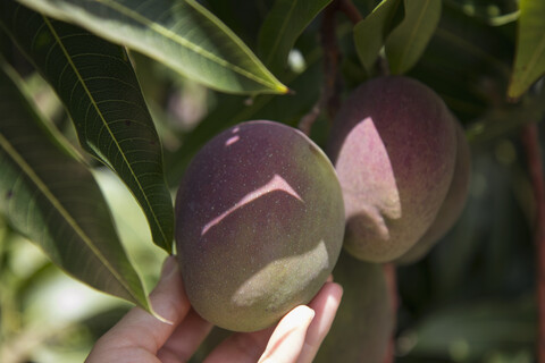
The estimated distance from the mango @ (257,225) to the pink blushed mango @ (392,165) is 8.1 centimetres.
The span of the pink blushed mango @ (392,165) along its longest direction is 9.1 centimetres.
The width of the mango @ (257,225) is 7.8 centimetres.
